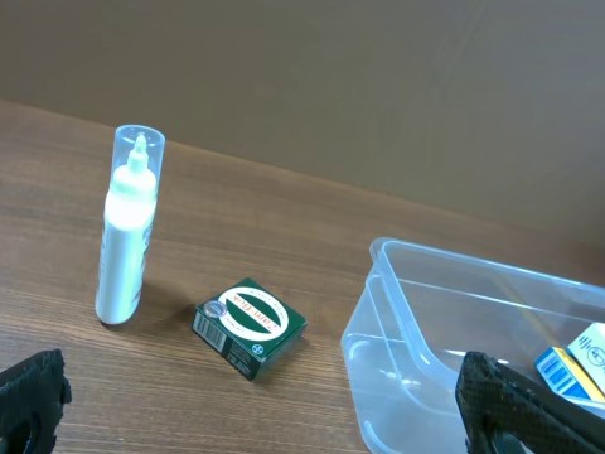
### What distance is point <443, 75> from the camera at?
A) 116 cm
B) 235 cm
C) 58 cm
C

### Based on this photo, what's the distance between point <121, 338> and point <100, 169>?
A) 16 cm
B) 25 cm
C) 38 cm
B

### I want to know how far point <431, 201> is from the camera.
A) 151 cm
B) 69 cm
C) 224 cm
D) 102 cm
B

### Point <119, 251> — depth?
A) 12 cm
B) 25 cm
B

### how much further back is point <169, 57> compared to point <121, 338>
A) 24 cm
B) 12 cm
A

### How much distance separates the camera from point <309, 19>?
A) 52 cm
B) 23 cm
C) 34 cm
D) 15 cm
A

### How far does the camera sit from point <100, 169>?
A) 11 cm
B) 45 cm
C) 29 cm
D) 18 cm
B

